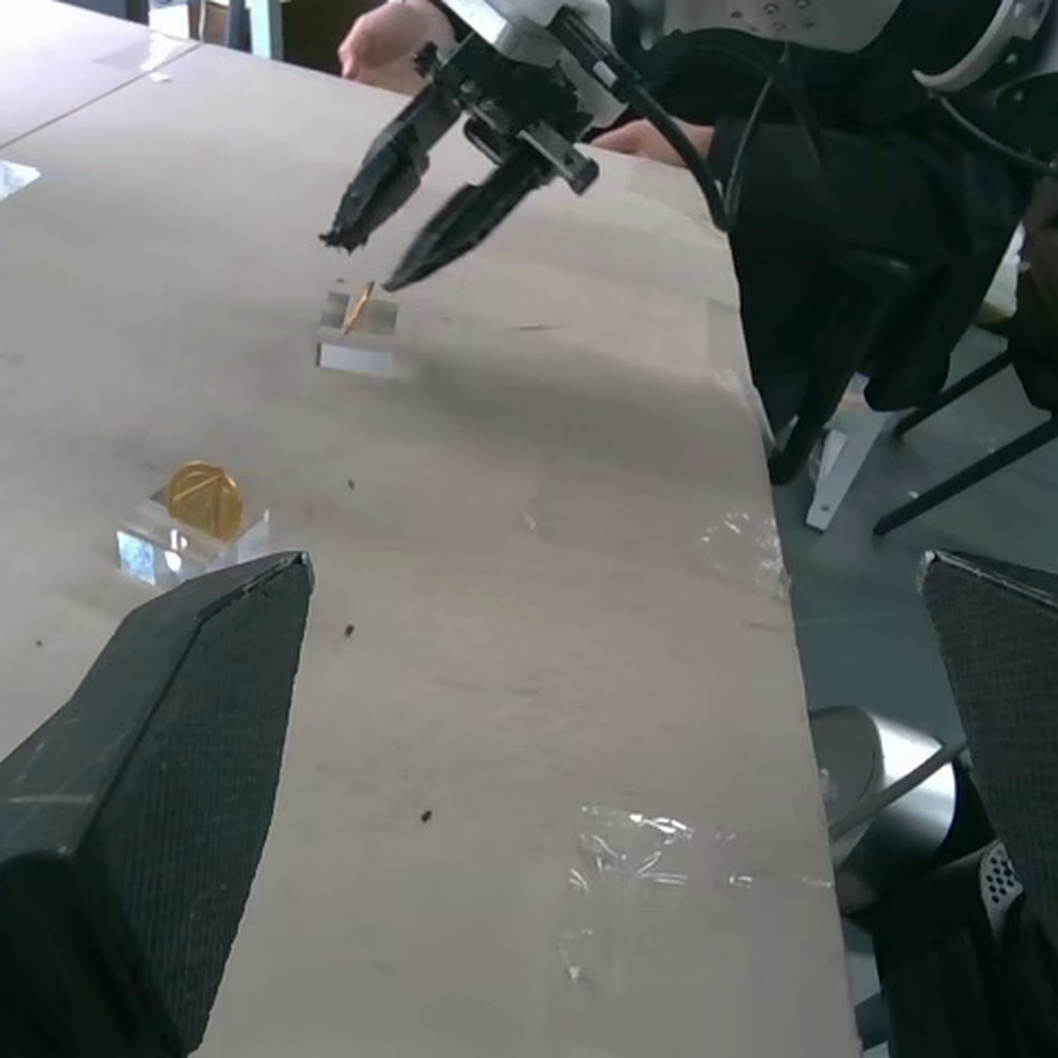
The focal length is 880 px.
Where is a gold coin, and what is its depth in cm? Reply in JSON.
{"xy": [201, 494], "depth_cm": 23.7}
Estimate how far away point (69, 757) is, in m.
0.06
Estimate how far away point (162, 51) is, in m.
0.56
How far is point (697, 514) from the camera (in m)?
0.31
